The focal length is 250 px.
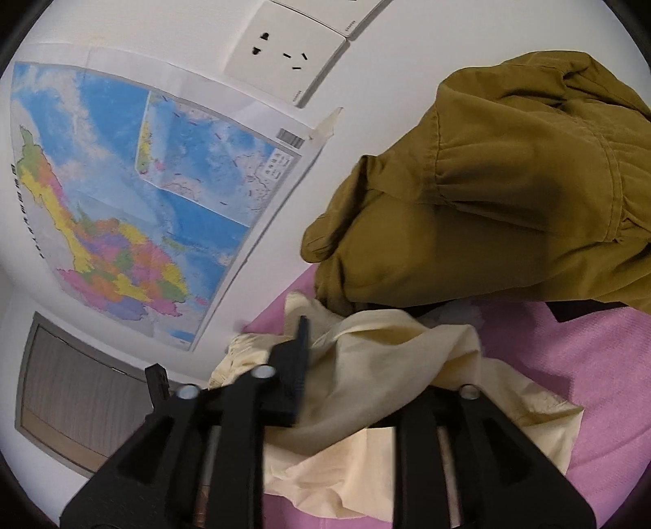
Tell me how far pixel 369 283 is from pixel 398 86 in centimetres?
18.8

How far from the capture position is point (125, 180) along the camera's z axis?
0.863 ft

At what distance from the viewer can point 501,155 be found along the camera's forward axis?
0.093 m

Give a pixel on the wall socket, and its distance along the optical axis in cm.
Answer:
(285, 53), 16.5 cm

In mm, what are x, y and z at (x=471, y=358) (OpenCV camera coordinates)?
(56, 34, 84)

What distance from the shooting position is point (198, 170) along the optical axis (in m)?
0.264

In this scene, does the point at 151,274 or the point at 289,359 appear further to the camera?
the point at 151,274

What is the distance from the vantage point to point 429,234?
0.161 meters

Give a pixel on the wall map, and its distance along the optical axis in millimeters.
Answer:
(134, 212), 309 millimeters

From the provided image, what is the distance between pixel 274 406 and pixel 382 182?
0.569 feet

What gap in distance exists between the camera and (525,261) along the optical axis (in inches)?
4.17

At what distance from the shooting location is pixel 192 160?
0.826ft

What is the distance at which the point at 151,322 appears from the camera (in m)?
0.680

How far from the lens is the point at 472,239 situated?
0.437 feet

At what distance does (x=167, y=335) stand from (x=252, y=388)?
900mm

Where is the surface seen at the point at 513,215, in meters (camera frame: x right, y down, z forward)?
(0.095, -0.028, 0.103)

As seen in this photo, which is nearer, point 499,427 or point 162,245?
point 499,427

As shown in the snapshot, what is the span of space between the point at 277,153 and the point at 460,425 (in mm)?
276

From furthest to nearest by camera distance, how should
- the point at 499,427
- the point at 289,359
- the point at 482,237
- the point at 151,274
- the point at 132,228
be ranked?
the point at 151,274, the point at 132,228, the point at 482,237, the point at 289,359, the point at 499,427
